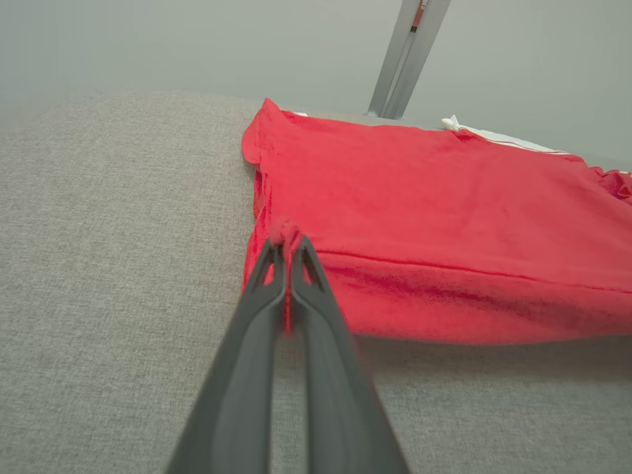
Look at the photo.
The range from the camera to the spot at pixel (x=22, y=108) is 299 millimeters.
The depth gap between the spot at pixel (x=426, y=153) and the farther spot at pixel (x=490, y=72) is 307 millimeters.
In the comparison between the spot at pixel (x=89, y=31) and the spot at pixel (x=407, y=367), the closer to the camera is the spot at pixel (x=407, y=367).
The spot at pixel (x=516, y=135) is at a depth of 761 millimeters.
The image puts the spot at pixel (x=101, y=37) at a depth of 561 millimeters.
